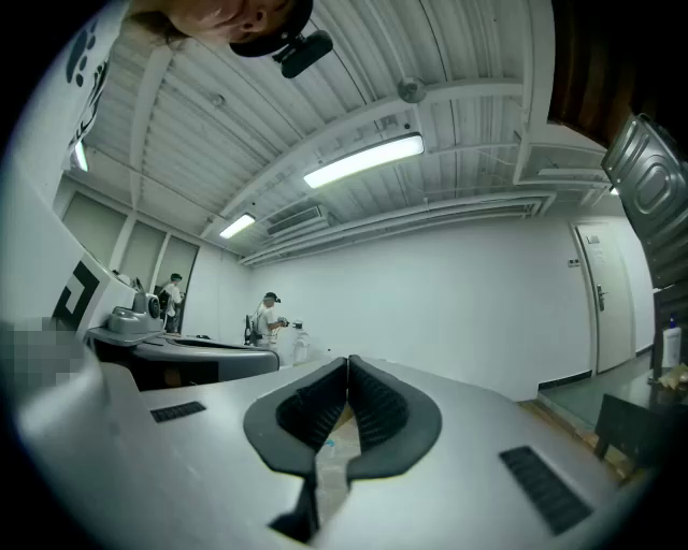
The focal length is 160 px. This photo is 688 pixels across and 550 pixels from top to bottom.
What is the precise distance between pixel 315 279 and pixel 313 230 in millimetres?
976

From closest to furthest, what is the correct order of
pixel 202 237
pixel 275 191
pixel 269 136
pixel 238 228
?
pixel 269 136 → pixel 275 191 → pixel 238 228 → pixel 202 237

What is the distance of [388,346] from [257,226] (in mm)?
3433

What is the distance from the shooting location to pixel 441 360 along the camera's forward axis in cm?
181.3

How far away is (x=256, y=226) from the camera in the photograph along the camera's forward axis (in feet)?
10.36

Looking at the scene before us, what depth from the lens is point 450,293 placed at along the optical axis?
1985 mm

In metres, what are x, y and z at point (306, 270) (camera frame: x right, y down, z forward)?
(-0.891, -0.167, 3.409)

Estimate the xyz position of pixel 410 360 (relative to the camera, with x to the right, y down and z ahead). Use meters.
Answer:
(0.836, 1.124, 2.004)

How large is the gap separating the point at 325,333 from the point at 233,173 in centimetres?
298.9

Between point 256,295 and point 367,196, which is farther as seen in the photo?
point 256,295

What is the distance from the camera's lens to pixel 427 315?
6.793 feet

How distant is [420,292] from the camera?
2.19m

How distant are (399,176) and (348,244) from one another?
4.633ft

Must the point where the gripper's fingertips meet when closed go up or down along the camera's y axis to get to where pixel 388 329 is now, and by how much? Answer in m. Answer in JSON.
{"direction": "down", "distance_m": 0.693}

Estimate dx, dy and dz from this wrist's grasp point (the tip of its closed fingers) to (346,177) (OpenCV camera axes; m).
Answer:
(-0.016, -1.268, 1.679)

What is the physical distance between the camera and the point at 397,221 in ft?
7.48

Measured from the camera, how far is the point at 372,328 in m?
2.40

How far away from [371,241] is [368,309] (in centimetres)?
119.9

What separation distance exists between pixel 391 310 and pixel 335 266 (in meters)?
1.33

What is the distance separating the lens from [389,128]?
1339 millimetres

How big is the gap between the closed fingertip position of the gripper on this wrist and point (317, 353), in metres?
2.99

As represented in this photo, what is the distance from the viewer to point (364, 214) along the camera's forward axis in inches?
108.80

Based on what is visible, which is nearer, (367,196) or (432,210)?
(432,210)

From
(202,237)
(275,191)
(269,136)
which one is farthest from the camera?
(202,237)

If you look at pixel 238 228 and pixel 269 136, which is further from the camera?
pixel 238 228

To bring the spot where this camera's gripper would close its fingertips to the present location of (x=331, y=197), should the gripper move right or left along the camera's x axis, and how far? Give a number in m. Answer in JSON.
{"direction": "left", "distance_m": 0.261}

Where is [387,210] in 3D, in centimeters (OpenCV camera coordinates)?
(66.6, -116.6, 262.5)
